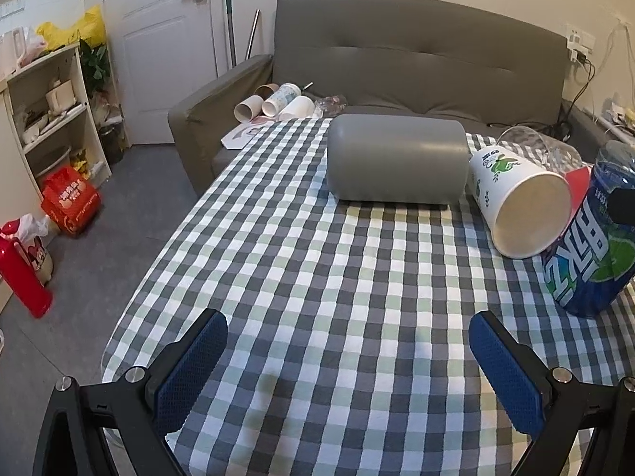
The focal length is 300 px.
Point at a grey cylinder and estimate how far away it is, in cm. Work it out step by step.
Location: (378, 156)
Edge pixels: (326, 155), (468, 162)
Apparent span = √((468 − 326)² + (162 − 155)²) = 142 px
True span ≈ 10.1 cm
Distance from the camera = focal length × true span ÷ apparent span = 300 × 10.1 ÷ 142 = 21.3 cm
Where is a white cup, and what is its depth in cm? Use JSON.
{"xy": [301, 107], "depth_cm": 87.2}
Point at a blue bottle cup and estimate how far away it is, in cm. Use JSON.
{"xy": [596, 256], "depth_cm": 12.8}
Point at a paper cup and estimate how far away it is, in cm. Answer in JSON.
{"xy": [525, 202], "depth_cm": 17.8}
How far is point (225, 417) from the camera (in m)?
0.110
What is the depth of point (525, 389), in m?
0.063
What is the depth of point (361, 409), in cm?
11.9
